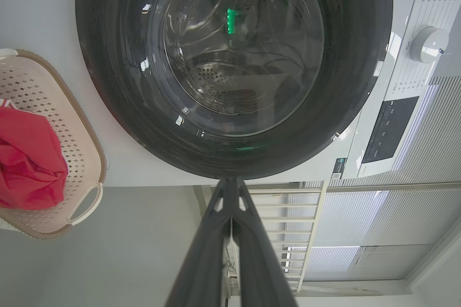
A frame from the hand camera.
- For someone behind the camera facing the same way, is the knob on their right-hand side? Format: JSON
- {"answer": "yes"}
- If you cut the photo in half but wanted to keep the knob, which half would you throw away, right or left? Format: JSON
- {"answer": "left"}
